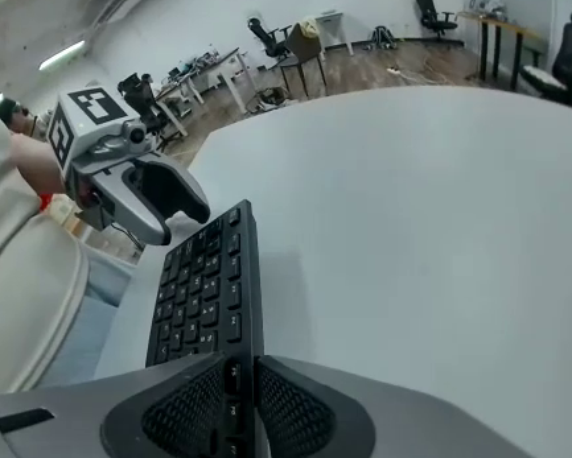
What's the depth of the surface at (256,189) in this frame? Give it in cm. Leave out the unit.
=> 27.0
Tell me the distance from the camera to the surface at (160,122). Give it in cm. Leave out the unit.
=> 250.7
Where along the depth axis is the surface at (288,151), counting from the camera? Give it in cm. Leave out the unit.
=> 30.2
Tell me which of the surface at (324,279) and the surface at (147,87) is more distant from the lens.
=> surface at (147,87)
Range to the surface at (402,207)? Give it in cm. Leave out the unit.
=> 19.6
